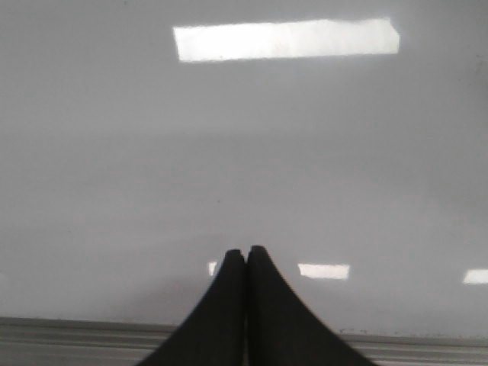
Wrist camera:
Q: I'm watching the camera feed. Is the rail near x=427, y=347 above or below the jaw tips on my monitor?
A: In the camera image, the rail near x=427, y=347 is below the jaw tips.
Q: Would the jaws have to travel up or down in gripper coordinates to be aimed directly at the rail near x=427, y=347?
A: The gripper should go down.
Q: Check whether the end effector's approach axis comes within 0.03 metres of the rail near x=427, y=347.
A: No
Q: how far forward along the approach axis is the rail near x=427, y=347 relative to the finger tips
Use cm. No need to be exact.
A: Estimated 1 centimetre.
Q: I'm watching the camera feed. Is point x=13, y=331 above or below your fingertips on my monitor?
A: Point x=13, y=331 appears below the fingertips in the picture.
